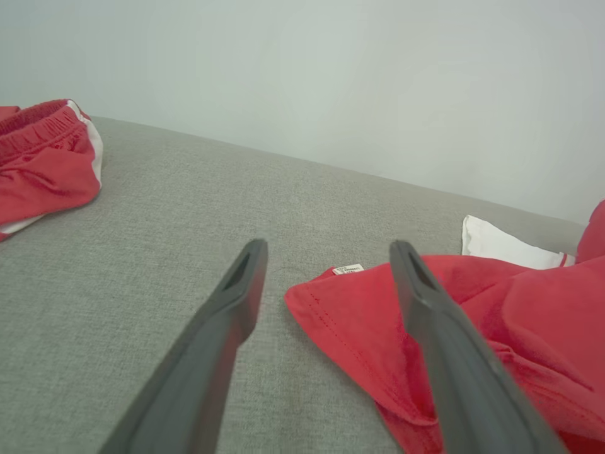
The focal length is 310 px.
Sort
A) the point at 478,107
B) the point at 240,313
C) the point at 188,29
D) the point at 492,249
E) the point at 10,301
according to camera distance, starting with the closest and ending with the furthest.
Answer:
the point at 240,313
the point at 10,301
the point at 492,249
the point at 188,29
the point at 478,107

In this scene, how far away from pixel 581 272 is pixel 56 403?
371mm

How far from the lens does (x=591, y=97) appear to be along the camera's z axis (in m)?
0.573

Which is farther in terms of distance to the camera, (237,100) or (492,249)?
(237,100)

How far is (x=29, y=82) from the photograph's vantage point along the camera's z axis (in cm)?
53.9

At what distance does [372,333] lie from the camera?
0.600 ft

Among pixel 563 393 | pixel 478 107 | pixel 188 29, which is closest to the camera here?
pixel 563 393

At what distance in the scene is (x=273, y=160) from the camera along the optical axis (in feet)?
1.328

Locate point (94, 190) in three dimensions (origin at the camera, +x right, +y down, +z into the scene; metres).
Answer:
(-0.165, -0.029, 0.248)

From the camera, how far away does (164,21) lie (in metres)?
0.502

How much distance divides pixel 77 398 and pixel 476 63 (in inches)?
27.27

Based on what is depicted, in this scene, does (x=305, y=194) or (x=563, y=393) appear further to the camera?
(x=305, y=194)

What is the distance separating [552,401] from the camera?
13.0 centimetres

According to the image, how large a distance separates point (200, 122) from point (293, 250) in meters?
0.436

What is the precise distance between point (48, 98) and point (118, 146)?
0.356 metres

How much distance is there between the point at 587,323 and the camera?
8.30 inches

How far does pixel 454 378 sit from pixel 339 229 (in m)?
0.228

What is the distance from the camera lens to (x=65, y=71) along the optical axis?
533 mm

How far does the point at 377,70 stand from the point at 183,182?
0.420m

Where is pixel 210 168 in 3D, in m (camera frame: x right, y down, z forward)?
(-0.098, -0.063, 0.338)

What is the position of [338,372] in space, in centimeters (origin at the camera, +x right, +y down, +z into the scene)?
(2.1, 8.6, 17.6)

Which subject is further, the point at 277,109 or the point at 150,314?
the point at 277,109

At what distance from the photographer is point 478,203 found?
1.487 ft
